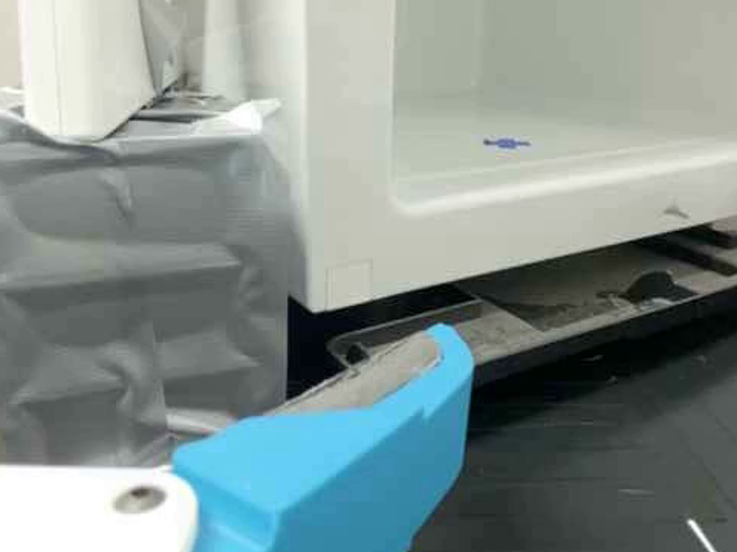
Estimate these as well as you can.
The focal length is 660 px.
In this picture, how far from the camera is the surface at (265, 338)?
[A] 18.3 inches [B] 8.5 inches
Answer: B
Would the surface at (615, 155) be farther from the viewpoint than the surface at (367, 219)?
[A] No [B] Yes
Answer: B
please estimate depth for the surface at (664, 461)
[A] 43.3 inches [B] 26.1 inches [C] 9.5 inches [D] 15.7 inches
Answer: C
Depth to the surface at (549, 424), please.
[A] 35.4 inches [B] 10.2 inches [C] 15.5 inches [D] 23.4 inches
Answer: B
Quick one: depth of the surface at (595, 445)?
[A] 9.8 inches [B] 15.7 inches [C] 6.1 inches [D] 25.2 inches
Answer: A
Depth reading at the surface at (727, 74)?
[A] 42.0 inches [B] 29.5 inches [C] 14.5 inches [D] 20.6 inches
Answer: C
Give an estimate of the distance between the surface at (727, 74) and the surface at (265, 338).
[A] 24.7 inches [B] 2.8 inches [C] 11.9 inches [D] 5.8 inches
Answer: C
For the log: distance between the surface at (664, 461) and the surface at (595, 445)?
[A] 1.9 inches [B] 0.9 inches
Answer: B
